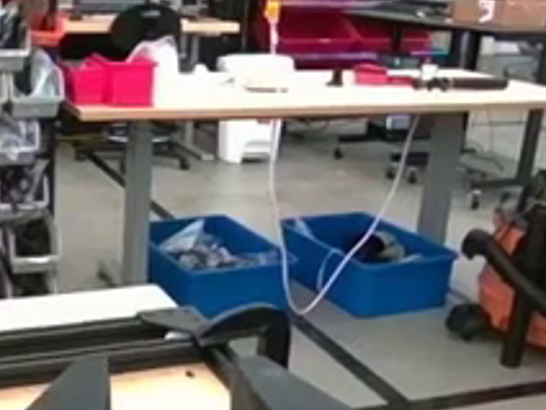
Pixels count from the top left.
Between point x=153, y=370 and point x=27, y=192, the greater distance from the camera belongs to point x=27, y=192.
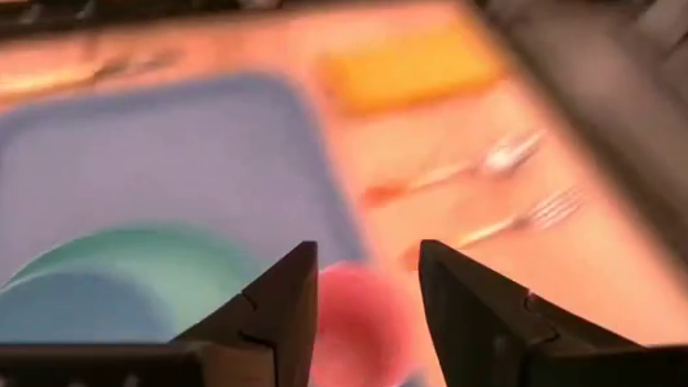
Between point x=573, y=268 and point x=245, y=42, the greater distance from the camera belongs to point x=245, y=42.
